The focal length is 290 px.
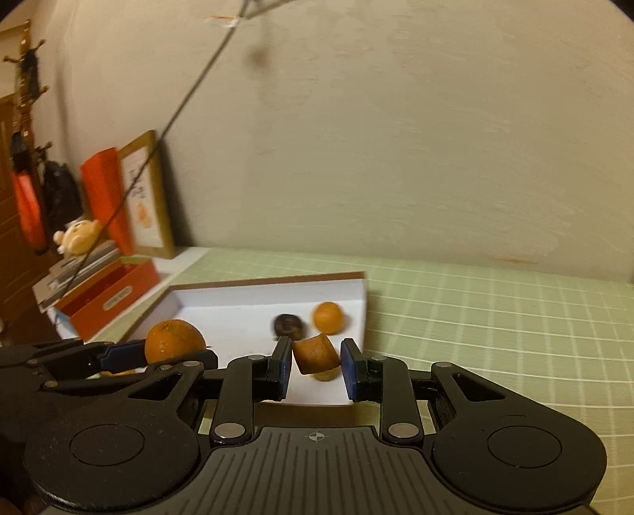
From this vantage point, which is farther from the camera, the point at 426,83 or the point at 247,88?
the point at 247,88

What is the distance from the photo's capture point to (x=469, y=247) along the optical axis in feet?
1.430

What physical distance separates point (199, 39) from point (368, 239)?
1.849 ft

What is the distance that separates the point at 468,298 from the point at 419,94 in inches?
11.82

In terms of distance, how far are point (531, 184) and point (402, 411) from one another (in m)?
0.432

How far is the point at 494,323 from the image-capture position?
1.018 ft

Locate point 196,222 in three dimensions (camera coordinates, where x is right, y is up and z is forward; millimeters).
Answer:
(-318, 137, 738)

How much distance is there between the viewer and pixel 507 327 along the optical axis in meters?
0.298

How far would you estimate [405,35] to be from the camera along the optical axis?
312mm

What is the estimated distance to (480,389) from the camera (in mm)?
72

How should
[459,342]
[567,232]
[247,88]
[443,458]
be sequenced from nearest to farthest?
[443,458], [459,342], [567,232], [247,88]

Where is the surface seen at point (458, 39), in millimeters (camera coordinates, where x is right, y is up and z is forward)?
(198, 328, 280)

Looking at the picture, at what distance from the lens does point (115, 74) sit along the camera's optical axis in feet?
2.014

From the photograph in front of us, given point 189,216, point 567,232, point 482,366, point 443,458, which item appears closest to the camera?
point 443,458

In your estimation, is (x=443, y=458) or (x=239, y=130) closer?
(x=443, y=458)

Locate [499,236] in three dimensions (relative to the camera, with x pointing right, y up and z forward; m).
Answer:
(0.289, 0.059, 0.401)

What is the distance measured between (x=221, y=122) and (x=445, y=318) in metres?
0.557

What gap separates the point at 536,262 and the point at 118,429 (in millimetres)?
524

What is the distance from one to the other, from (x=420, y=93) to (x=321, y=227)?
0.304m

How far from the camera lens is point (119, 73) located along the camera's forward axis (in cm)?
60.2

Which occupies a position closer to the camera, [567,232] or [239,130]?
[567,232]

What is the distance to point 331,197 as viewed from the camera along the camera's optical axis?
20.43 inches

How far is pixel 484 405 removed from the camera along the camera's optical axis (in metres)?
0.061
